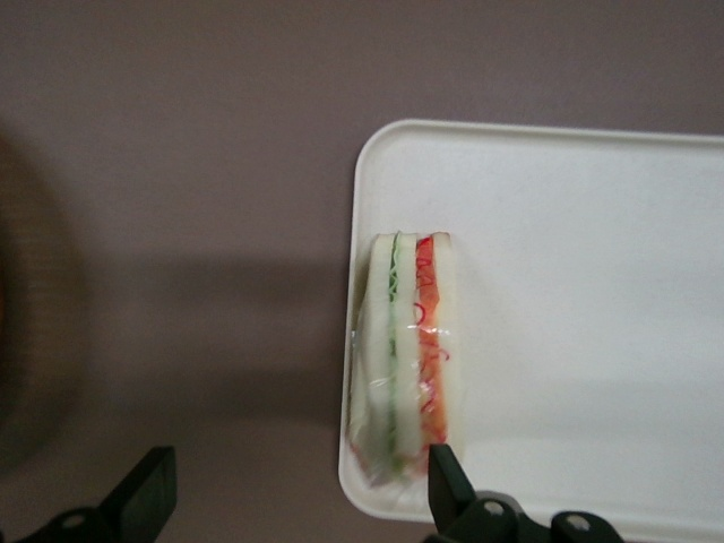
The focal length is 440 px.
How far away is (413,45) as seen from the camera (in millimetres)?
279

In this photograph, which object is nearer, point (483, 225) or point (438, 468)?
point (438, 468)

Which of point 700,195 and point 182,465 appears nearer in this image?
point 700,195

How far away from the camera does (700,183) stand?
0.279 meters

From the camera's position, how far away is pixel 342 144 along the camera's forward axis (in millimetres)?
289

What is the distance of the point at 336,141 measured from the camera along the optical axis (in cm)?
28.9

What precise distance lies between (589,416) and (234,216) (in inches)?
11.02

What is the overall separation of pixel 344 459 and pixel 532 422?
0.441 feet

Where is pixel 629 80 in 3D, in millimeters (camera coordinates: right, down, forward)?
(167, -124, 275)

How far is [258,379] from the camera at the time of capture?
0.312 metres

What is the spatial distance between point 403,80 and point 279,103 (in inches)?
3.21

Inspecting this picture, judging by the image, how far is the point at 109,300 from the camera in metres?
0.309

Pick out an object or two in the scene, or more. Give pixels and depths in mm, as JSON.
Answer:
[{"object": "sandwich", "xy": [406, 341], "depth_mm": 224}]

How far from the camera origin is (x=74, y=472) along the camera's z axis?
12.90 inches

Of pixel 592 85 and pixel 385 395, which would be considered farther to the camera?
pixel 592 85

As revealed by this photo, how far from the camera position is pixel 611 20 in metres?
0.271

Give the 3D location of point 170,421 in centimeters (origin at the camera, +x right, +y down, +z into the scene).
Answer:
(-14.2, 10.5, 31.9)

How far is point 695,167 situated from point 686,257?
5.7cm
